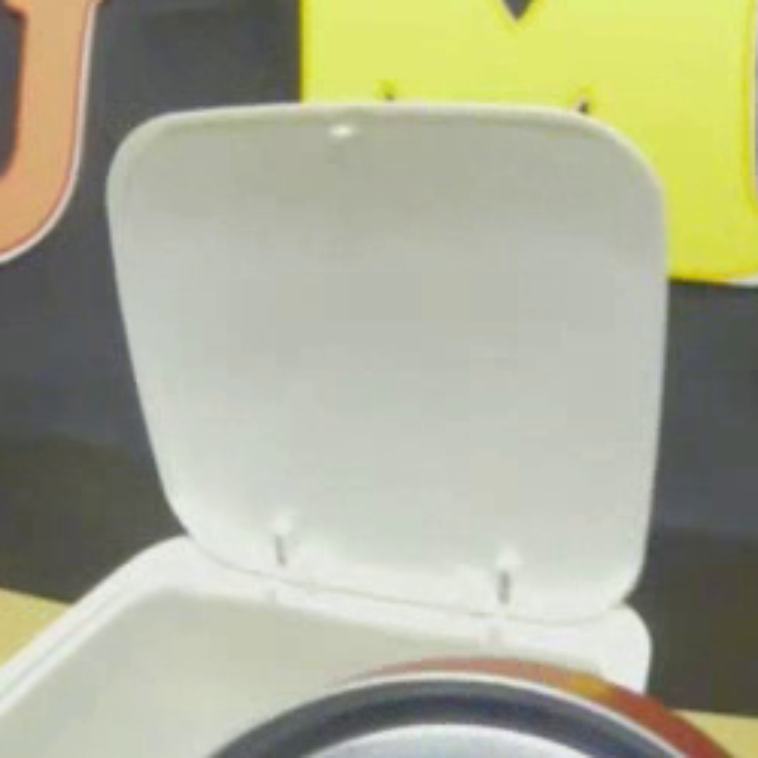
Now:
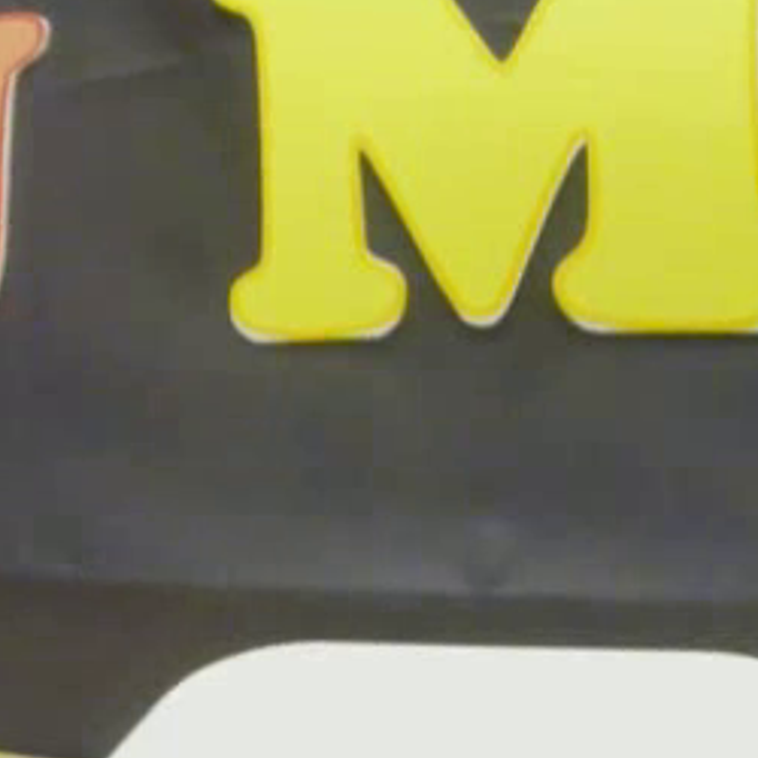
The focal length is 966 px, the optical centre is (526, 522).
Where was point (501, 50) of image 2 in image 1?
[517, 10]
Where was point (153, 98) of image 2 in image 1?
[215, 33]
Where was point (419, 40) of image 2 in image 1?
out of view
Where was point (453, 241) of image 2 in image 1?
hidden
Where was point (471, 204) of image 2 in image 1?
hidden
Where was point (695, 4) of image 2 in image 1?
out of view
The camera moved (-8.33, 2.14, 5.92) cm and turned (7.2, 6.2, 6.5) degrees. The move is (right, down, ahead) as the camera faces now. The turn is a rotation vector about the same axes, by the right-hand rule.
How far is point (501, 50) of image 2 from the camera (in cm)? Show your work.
Same point in image 1: (517, 10)
Lens distortion: too large to triangulate
Estimated depth: about 49.0 cm
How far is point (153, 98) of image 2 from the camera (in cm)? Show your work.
Same point in image 1: (215, 33)
Lens distortion: too large to triangulate
Estimated depth: about 52.4 cm
